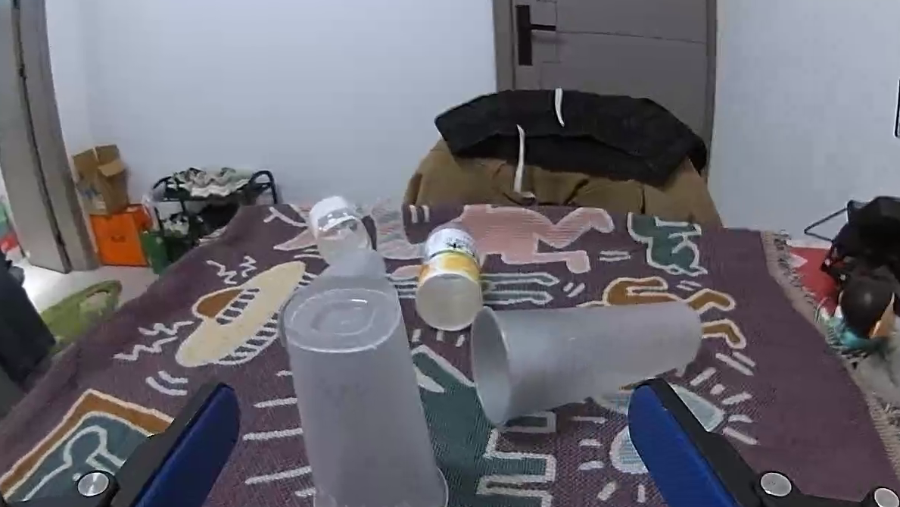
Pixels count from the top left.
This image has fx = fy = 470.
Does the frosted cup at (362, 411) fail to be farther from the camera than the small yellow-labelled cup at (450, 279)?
yes
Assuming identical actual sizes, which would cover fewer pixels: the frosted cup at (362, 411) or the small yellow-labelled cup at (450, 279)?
the small yellow-labelled cup
